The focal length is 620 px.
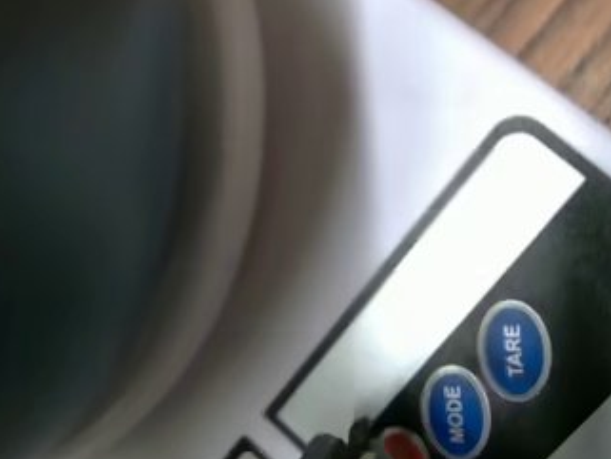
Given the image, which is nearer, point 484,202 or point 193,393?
point 484,202

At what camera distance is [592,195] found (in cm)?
8.8

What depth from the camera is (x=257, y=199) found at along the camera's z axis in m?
0.112

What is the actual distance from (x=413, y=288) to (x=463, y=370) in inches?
0.60

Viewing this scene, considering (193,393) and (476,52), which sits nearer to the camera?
(476,52)

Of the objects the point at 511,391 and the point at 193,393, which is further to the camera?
the point at 193,393

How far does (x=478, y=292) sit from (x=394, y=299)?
0.014m

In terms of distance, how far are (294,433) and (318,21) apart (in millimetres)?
72

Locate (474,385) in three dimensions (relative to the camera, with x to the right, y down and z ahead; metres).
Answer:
(0.027, 0.025, 0.096)

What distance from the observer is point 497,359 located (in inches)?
3.72

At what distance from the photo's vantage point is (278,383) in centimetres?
11.0

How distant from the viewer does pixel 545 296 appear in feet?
0.300

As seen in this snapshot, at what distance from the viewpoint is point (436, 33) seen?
99 millimetres

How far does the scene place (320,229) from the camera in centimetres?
10.7

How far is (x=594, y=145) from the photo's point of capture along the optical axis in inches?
3.46

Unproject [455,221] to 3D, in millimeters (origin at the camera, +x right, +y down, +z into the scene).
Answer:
(24, -1, 97)

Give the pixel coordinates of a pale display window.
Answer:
[433, 286]
